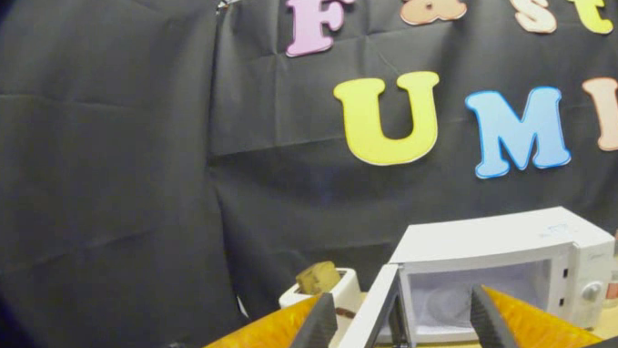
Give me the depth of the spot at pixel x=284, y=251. about 95.2 centimeters
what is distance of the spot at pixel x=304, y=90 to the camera about 99.4 centimeters
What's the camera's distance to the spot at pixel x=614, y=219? about 56.6 centimeters
